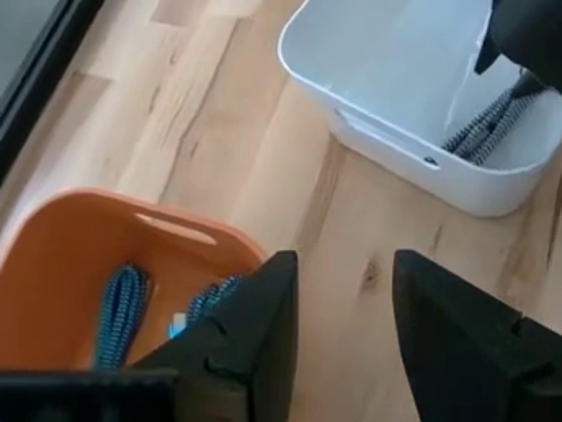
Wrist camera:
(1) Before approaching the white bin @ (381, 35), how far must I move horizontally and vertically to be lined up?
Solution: The move is 4.3 centimetres to the right and 2.7 centimetres up.
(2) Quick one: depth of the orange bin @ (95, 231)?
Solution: It's roughly 28.8 centimetres from the lens.
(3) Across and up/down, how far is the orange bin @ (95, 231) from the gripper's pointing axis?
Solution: In gripper coordinates, pointing the fingers straight at the orange bin @ (95, 231) calls for a shift of 11.9 centimetres to the left and 7.0 centimetres down.
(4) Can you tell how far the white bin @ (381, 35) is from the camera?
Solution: Depth: 32.7 centimetres.
